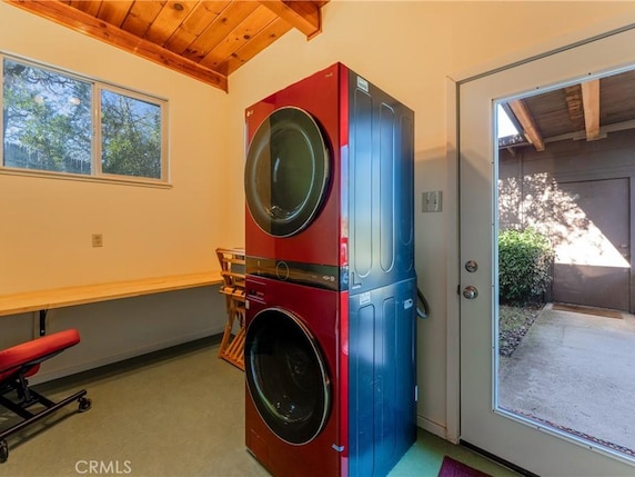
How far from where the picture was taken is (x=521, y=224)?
1.50 metres

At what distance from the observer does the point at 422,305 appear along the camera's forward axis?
1768mm

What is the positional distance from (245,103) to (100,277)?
227 centimetres

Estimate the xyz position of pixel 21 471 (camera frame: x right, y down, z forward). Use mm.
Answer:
(-1532, 1211, 1569)

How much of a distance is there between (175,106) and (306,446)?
334cm

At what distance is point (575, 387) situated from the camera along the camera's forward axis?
136 cm

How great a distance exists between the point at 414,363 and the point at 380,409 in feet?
1.32

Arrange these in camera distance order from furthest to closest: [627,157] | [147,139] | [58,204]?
[147,139] > [58,204] > [627,157]

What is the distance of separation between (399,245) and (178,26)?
9.31 ft

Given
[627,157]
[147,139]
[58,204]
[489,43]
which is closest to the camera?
[627,157]

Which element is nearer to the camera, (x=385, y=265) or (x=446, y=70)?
(x=385, y=265)

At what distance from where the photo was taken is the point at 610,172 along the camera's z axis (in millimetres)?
1254

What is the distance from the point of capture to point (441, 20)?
1682 millimetres

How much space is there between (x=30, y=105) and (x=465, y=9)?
330 centimetres

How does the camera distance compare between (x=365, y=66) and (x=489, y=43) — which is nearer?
(x=489, y=43)

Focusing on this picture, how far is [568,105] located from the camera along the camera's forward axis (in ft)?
4.43

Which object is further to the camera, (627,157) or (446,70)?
(446,70)

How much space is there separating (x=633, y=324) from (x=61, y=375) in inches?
152

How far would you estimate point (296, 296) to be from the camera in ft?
4.23

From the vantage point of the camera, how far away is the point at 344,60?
2.22m

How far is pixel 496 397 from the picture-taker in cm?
153

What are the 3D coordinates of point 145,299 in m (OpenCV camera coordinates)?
(-1.72, 0.61, 2.99)

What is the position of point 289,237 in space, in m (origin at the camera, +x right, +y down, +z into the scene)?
(-0.13, -0.01, 1.34)
